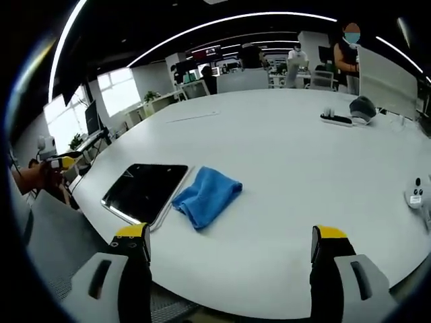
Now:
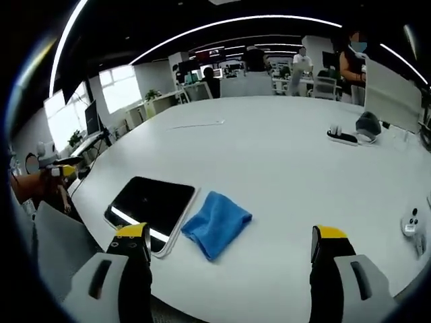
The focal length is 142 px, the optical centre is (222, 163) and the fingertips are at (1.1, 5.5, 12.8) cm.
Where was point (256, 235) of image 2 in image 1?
[248, 206]
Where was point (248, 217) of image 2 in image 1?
[238, 187]
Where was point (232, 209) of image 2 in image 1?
[223, 180]
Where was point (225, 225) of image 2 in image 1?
[214, 194]
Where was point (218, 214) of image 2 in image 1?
[208, 184]
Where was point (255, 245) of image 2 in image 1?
[246, 215]
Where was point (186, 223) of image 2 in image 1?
[177, 196]
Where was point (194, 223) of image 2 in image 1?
[184, 195]
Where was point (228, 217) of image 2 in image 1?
[218, 186]
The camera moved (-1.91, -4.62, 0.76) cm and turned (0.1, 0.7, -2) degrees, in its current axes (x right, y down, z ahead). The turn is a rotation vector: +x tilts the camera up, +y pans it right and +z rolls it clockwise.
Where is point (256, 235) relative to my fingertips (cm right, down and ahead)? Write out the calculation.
In image 1: (248, 206)
Lens distortion: too large to triangulate
Estimated depth ≈ 18.8 cm
Right of the camera ≈ 5.2 cm
Down from the camera ≈ 10.8 cm
Offset = (right, down, depth) − fingertips = (5.2, 10.8, 18.8) − (1.1, 5.5, 12.8) = (4.1, 5.3, 6.0) cm
Between the fingers? no
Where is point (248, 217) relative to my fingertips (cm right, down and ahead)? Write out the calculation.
In image 1: (238, 187)
Lens distortion: too large to triangulate
Estimated depth ≈ 20.4 cm
Right of the camera ≈ 4.1 cm
Down from the camera ≈ 8.3 cm
Offset = (right, down, depth) − fingertips = (4.1, 8.3, 20.4) − (1.1, 5.5, 12.8) = (3.0, 2.8, 7.6) cm
Between the fingers? no
